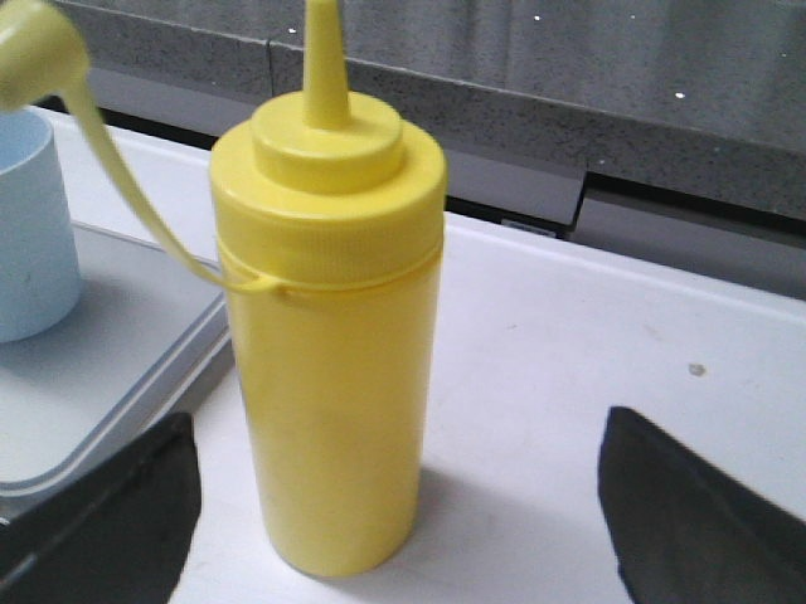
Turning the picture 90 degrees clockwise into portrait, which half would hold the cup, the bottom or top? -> top
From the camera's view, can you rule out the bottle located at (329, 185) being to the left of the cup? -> yes
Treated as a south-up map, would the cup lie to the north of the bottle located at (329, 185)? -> yes
